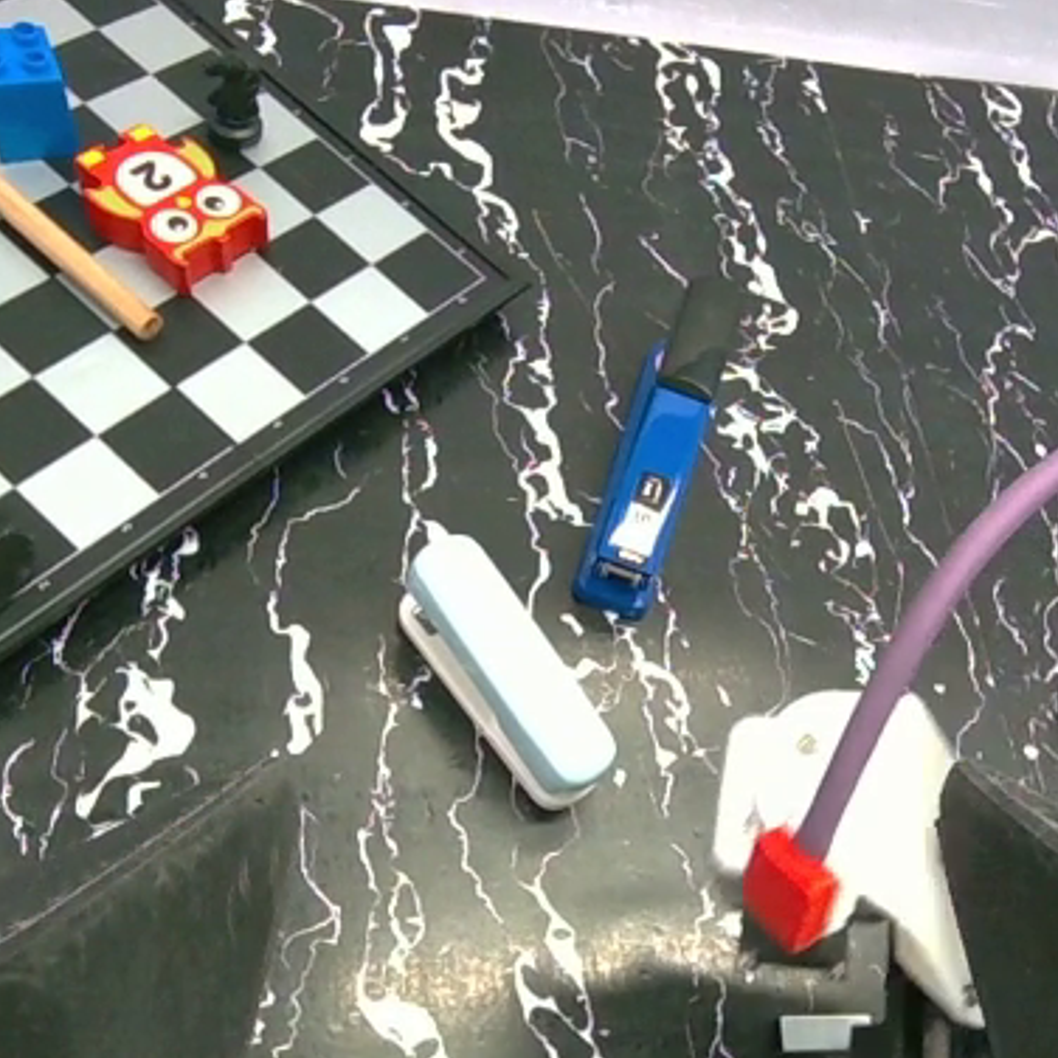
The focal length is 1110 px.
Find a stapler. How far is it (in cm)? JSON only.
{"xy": [462, 617], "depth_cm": 39.5}
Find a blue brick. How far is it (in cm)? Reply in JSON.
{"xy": [18, 77], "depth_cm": 43.5}
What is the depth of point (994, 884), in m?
0.13
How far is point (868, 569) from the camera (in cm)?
50.7
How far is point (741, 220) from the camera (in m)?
0.59
